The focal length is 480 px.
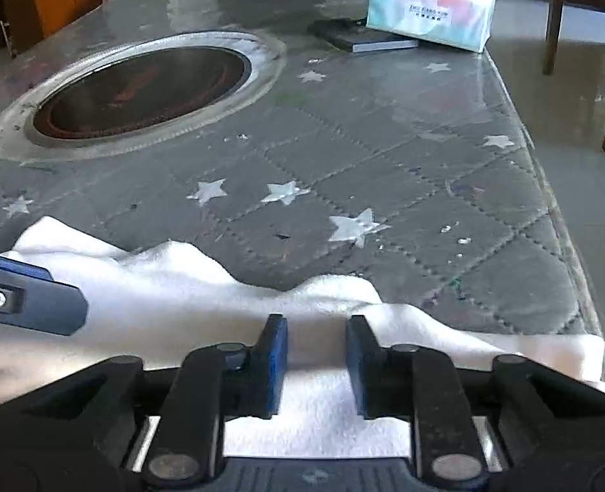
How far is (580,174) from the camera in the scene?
137.3 cm

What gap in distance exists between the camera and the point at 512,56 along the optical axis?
7.137 ft

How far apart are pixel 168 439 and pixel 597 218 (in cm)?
145.0

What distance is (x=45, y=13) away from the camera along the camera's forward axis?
2.742 meters

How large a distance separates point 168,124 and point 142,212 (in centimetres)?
11.8

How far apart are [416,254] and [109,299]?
14.1 centimetres

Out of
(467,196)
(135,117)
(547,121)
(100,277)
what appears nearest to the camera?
(100,277)

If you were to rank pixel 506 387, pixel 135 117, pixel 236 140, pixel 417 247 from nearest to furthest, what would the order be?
pixel 506 387 → pixel 417 247 → pixel 236 140 → pixel 135 117

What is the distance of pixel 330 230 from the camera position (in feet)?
0.806

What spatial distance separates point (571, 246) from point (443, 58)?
0.873 ft

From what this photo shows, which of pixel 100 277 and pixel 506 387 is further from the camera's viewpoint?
pixel 100 277

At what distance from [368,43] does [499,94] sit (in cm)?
14.8

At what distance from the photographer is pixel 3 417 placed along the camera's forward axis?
0.201 feet

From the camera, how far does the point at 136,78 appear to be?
1.527 feet

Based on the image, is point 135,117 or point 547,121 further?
point 547,121

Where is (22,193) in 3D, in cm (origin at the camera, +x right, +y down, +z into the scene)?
(-20.5, -3.5, 30.8)

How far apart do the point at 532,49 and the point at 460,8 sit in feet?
7.583

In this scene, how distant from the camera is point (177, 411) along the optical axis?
0.071m

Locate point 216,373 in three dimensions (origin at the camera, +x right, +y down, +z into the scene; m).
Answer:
(-0.016, 0.023, 0.084)

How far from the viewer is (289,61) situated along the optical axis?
43.8 centimetres

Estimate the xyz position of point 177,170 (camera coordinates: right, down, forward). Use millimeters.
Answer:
(-82, -48, 304)

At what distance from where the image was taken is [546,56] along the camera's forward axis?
1.943 meters

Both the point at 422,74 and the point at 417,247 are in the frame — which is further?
the point at 422,74
